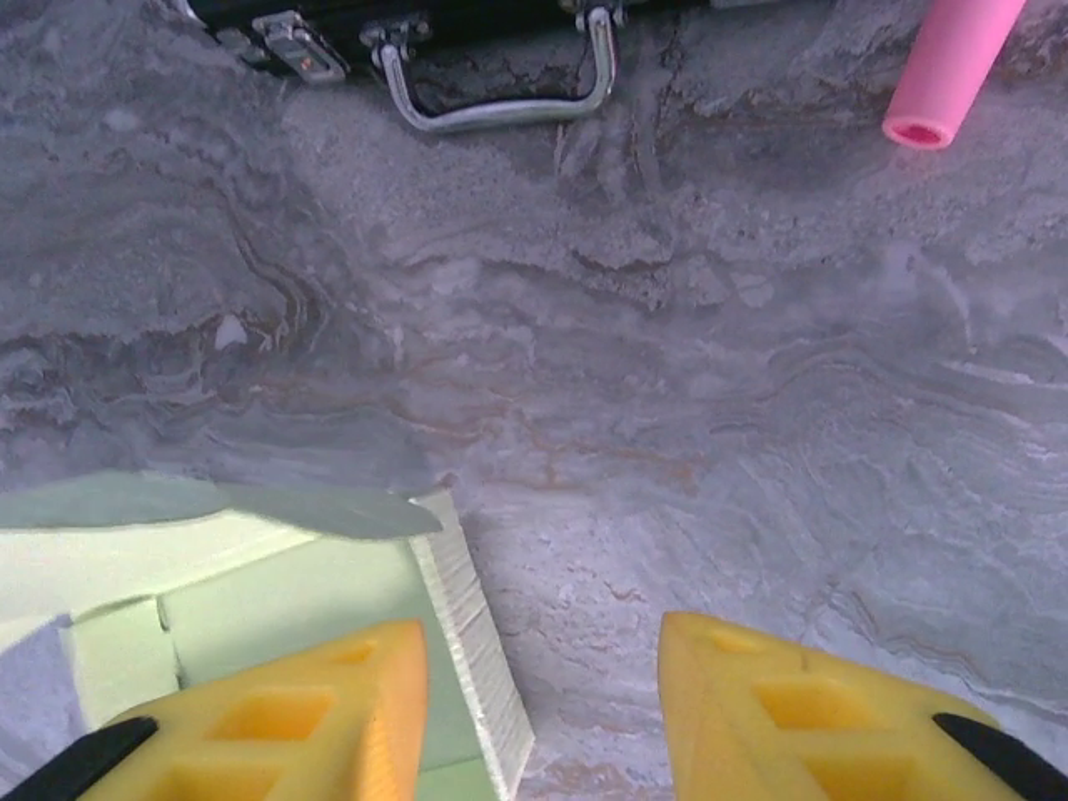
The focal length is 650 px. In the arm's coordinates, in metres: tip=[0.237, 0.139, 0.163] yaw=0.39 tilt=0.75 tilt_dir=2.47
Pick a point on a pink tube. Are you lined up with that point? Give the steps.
Pink tube: at (948, 69)
Spot straight below the gripper: (719, 577)
Offset right in the picture ≈ 0.084 m
Offset up in the picture ≈ 0.154 m
Picture right, in the arm's axes = (cos(yaw), sin(yaw)) = (cos(0.39), sin(0.39)) = (0.925, 0.380)
Picture up, in the arm's axes = (-sin(yaw), cos(yaw)) = (-0.380, 0.925)
Move = offset right × picture right + offset up × picture up = 0.084 × (0.925, 0.380) + 0.154 × (-0.380, 0.925) = (0.019, 0.174) m
New position = tip + move = (0.237, 0.139) + (0.019, 0.174) = (0.256, 0.313) m
Distance to move = √(0.019² + 0.174²) = 0.175 m
Lined up (within 0.02 m)? 0.175 ≥ 0.02, so no
